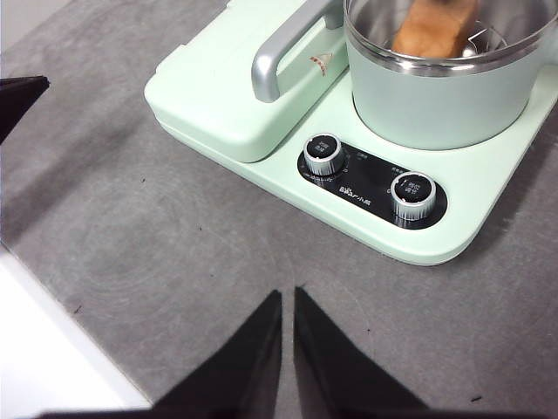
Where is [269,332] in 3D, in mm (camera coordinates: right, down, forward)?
(-4, 29, 93)

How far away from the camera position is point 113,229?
0.441 m

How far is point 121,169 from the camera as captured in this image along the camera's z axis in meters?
0.489

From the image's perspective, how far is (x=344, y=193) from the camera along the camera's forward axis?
1.088 ft

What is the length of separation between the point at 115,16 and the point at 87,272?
50.3cm

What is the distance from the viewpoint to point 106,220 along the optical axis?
45.1 centimetres

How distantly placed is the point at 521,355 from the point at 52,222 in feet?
1.614

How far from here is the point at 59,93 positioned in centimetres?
60.6

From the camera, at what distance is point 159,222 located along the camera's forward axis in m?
0.432

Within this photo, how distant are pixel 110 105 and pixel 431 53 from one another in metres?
0.447

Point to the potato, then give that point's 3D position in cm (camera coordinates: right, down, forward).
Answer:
(432, 25), at (11.2, -14.0, 30.2)

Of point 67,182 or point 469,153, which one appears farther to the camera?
point 67,182

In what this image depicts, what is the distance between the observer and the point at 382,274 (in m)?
0.345

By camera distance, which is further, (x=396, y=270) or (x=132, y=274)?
(x=132, y=274)

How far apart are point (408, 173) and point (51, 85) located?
58.7cm

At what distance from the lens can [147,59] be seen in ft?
1.979

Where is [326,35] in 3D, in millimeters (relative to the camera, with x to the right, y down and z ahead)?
(40, -172, 392)

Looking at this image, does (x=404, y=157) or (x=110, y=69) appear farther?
(x=110, y=69)
